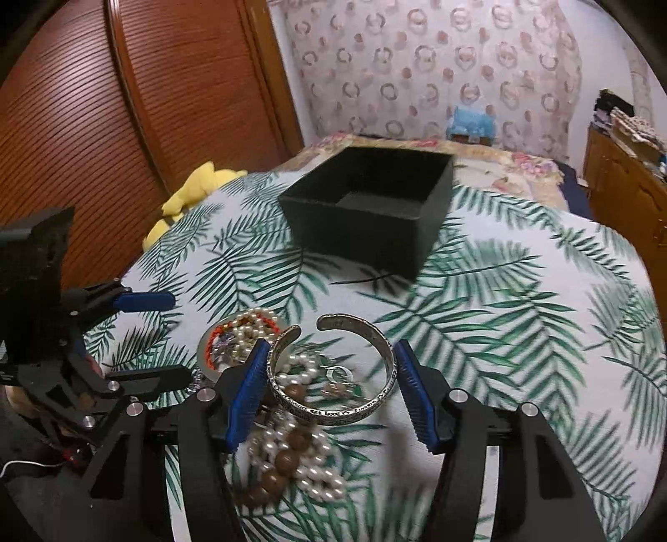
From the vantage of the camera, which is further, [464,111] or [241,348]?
[464,111]

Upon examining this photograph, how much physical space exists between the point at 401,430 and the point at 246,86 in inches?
56.16

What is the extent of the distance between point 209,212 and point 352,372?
35.5 cm

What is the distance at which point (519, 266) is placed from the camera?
17.5 centimetres

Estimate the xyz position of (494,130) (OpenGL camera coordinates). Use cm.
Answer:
(117.1, 108.7, -134.2)

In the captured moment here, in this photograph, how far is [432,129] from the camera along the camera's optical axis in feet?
5.438

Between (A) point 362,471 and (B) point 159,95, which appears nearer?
(A) point 362,471

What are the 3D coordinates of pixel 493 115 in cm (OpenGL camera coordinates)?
(119.0, 122.2, -131.2)

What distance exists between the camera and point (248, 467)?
12.1cm

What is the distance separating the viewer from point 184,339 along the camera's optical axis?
0.204 metres

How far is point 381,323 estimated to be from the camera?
174mm

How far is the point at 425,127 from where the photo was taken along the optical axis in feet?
5.494

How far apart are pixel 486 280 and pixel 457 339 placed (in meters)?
0.060

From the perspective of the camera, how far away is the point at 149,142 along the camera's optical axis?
667 mm

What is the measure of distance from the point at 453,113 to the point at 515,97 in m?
0.537

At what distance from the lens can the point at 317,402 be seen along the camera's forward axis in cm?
14.5

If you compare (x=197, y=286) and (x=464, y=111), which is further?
(x=464, y=111)
